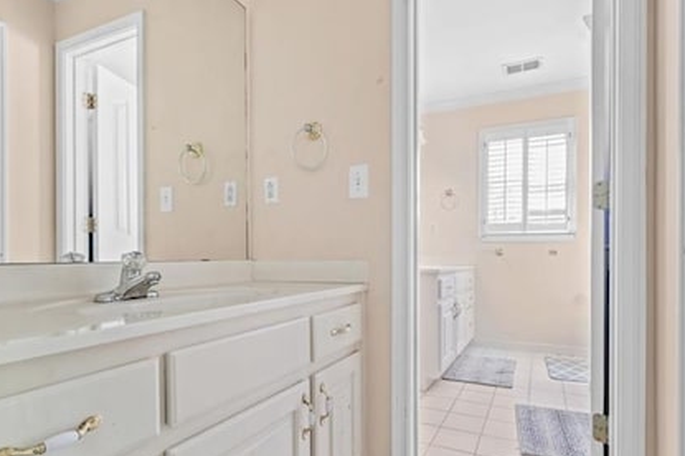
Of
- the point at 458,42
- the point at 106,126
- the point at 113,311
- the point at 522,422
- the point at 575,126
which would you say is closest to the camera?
the point at 113,311

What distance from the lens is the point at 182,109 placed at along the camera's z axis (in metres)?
1.52

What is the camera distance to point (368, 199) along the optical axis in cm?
147

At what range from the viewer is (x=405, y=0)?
1.43 meters

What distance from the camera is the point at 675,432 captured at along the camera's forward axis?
790mm

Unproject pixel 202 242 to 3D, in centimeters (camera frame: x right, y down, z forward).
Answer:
(-51, 6, 154)

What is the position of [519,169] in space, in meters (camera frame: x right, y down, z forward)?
(1.75, -0.55, 3.79)

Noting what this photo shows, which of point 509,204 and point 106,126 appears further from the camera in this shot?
point 509,204

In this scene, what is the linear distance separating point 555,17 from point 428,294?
2.00 meters

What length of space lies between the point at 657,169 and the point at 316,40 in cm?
126

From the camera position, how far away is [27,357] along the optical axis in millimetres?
509

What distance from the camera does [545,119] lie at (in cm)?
367

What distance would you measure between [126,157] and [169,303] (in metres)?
0.55

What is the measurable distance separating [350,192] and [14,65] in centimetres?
96

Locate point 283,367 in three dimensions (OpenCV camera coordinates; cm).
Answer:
(-14, 35, 97)

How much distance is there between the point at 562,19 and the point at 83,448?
3207 mm

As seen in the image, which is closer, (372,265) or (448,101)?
(372,265)

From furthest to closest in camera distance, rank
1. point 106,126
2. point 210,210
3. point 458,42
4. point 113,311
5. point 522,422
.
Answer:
1. point 458,42
2. point 522,422
3. point 210,210
4. point 106,126
5. point 113,311

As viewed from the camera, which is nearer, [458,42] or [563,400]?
[563,400]

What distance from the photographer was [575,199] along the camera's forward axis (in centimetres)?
351

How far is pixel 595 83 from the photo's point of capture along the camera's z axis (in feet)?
4.06

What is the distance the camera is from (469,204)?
4.02 meters

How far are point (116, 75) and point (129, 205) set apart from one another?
1.28 feet
